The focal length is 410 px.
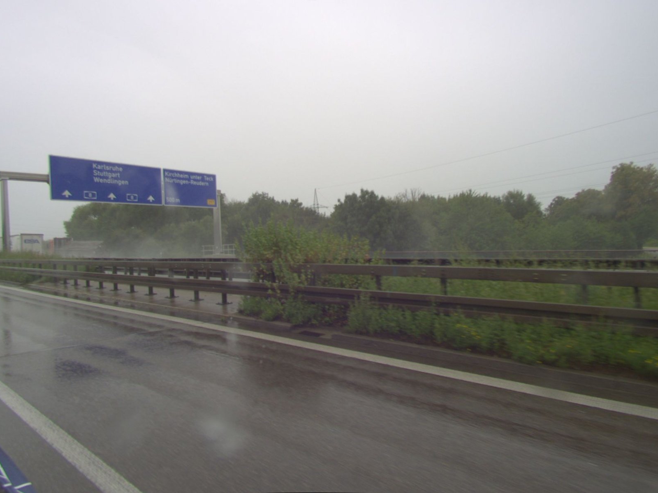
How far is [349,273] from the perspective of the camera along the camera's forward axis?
7770 millimetres

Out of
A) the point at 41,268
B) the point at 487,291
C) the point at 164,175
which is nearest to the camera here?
the point at 487,291

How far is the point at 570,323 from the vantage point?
5.21m

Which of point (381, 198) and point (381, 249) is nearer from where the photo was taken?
point (381, 249)

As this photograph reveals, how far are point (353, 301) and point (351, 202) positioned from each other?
4632 cm

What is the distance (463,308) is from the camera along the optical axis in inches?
241

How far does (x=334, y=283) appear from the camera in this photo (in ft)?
30.4

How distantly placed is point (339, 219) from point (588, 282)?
47.9 m

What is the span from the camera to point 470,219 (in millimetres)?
50901

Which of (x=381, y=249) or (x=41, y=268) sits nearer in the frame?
(x=381, y=249)

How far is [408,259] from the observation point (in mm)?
9587

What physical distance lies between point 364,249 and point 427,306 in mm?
3331

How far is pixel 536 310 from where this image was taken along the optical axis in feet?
18.2

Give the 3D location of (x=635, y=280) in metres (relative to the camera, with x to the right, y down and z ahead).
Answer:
(3.65, 0.39, 5.02)

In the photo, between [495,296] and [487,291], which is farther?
[487,291]

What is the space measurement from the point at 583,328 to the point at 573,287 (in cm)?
132

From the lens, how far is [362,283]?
9.17 m

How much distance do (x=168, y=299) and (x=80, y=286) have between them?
25.1ft

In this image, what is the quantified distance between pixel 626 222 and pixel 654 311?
300 ft

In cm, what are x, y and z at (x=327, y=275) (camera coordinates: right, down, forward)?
(-2, 61, 873)

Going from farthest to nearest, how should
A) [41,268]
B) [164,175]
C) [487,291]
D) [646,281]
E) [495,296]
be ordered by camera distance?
[164,175] > [41,268] > [487,291] > [495,296] > [646,281]

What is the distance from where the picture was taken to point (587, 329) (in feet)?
16.7

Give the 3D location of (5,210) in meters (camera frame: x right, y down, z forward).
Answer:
(-25.50, -2.75, 31.45)
